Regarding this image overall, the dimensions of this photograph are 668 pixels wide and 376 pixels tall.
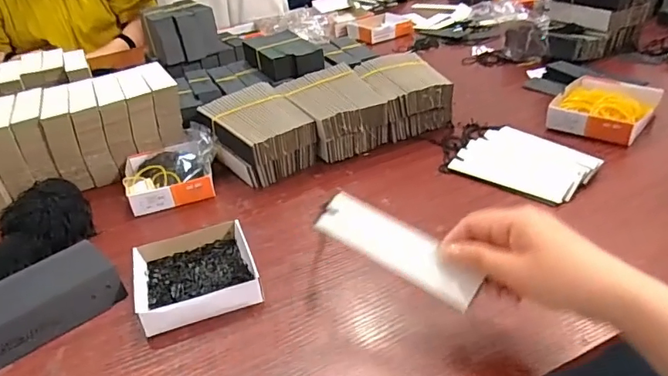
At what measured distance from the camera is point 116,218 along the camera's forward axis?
22.16 inches

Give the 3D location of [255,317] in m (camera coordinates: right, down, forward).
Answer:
(-0.067, 0.110, 0.406)

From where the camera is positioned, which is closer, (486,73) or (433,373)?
(433,373)

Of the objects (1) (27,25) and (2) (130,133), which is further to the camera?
(1) (27,25)

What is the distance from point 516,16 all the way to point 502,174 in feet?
1.250

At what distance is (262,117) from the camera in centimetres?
58.9

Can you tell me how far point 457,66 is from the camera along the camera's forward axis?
0.876 m

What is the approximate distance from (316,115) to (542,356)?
355 millimetres

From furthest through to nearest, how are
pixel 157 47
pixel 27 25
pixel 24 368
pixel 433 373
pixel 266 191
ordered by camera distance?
pixel 27 25 → pixel 157 47 → pixel 266 191 → pixel 24 368 → pixel 433 373

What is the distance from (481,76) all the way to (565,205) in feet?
1.231

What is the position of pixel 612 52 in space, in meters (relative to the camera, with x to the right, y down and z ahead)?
(0.469, -0.228, 0.855)

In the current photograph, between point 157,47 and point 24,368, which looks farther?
point 157,47

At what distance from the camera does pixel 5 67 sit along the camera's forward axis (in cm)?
76.5

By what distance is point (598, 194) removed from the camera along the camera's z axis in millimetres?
521

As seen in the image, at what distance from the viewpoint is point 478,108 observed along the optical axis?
2.346ft

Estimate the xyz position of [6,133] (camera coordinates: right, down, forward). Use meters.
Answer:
(-0.390, -0.065, 0.557)

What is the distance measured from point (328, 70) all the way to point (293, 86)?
0.198ft

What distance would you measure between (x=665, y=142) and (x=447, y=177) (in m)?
0.271

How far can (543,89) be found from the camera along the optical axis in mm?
739

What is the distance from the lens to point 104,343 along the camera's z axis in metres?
0.394

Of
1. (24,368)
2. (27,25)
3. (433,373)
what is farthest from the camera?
(27,25)

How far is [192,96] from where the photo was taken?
67.2cm

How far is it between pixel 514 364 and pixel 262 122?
375 mm
